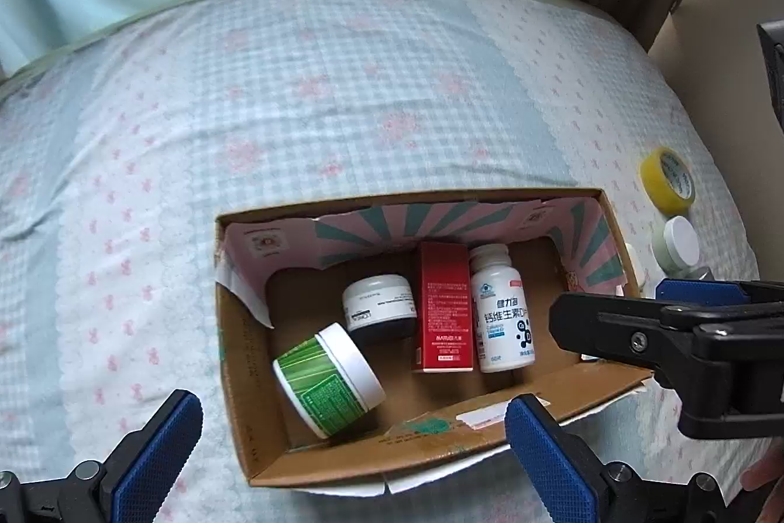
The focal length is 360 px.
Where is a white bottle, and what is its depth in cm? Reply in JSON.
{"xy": [502, 323], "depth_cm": 26.7}
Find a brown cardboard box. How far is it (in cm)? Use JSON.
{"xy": [415, 429], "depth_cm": 24.2}
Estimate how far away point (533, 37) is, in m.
0.42
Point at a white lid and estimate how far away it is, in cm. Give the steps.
Pixel: (353, 366)
Edge pixels: (326, 327), (379, 404)
Span in pixels = sqrt((379 - 326)^2 + (404 - 327)^2) = 93 px
Physical span: about 6.4 cm
Distance from the camera = focal length * physical span / span in pixels = 360 * 6.4 / 93 = 24.8 cm
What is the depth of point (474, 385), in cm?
29.5
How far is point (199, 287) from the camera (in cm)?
30.2
